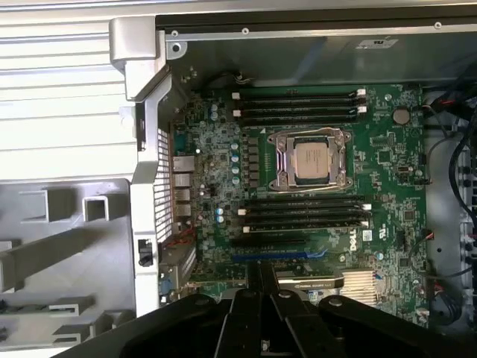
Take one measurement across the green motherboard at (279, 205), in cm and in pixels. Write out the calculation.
Physical size ≈ 28.6 cm
Edges: (190, 207), (425, 204)
Size in pixels = √((425 - 190)² + (207 - 204)²) = 235 px
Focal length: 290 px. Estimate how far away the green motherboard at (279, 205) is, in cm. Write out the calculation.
Depth = focal length × physical size / size in pixels = 290 × 28.6 / 235 = 35.3 cm
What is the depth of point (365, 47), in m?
0.25
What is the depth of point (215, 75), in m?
0.31
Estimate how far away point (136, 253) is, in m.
0.21
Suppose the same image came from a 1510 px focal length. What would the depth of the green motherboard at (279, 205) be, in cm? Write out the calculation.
Depth = focal length × physical size / size in pixels = 1510 × 28.6 / 235 = 183.8 cm
